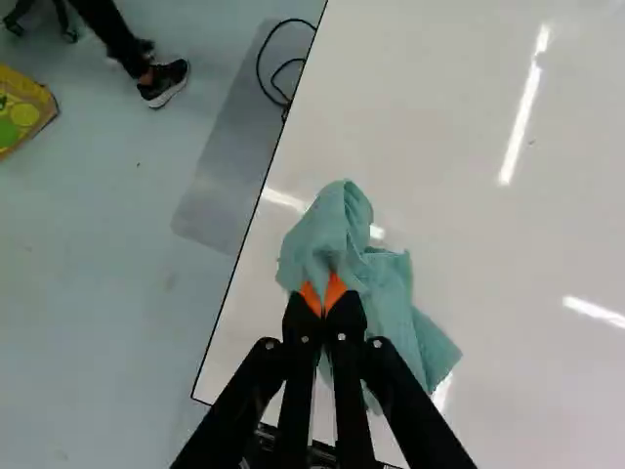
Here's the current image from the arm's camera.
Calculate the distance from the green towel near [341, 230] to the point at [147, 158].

129 centimetres

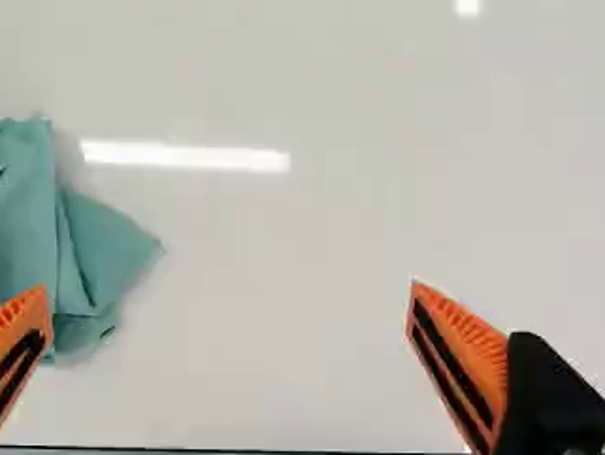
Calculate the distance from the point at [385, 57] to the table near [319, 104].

6 centimetres

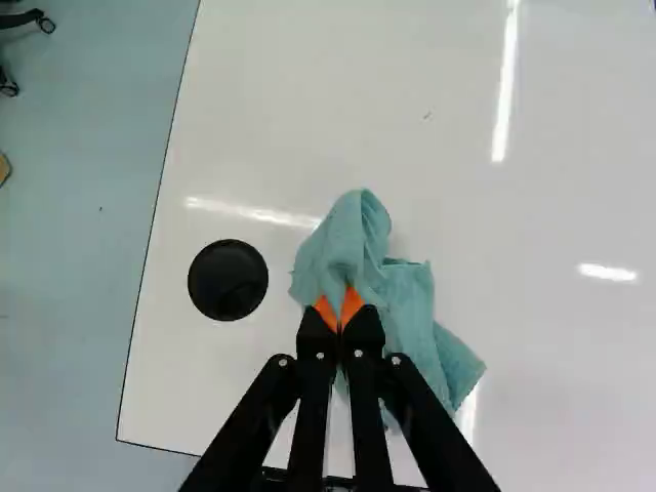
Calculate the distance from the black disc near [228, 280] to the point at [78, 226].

133 centimetres

